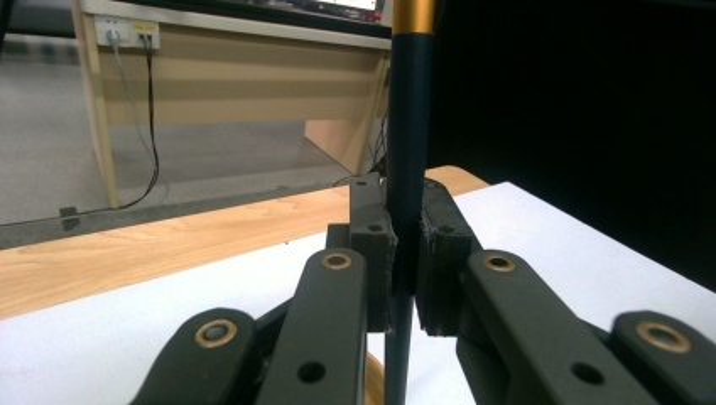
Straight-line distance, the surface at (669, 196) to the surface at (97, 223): 1.79 m.
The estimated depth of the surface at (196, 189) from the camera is 1.65 m.
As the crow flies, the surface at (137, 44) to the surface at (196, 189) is 0.65 m.
